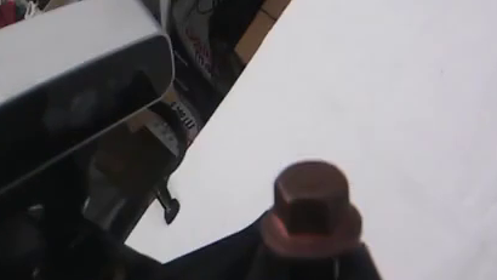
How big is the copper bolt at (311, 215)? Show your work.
True size: about 1.7 cm
Endpoints: (311, 161), (311, 257)
Size in the image = 257 - 161 = 96 px
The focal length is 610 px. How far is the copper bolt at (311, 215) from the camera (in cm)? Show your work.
Depth = focal length * true size / size in the image = 610 * 1.7 / 96 = 10.8 cm
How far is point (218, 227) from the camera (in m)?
0.571
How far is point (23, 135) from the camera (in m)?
0.148
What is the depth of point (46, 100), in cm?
14.9
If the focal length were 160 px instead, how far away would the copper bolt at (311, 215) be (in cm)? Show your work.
Depth = focal length * true size / size in the image = 160 * 1.7 / 96 = 2.8 cm
